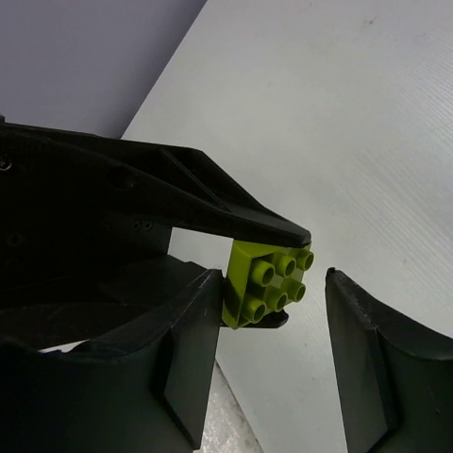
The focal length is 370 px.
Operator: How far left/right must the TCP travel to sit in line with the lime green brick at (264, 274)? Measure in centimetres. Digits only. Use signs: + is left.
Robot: 0.3
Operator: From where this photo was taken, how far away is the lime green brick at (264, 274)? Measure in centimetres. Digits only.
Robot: 14.4
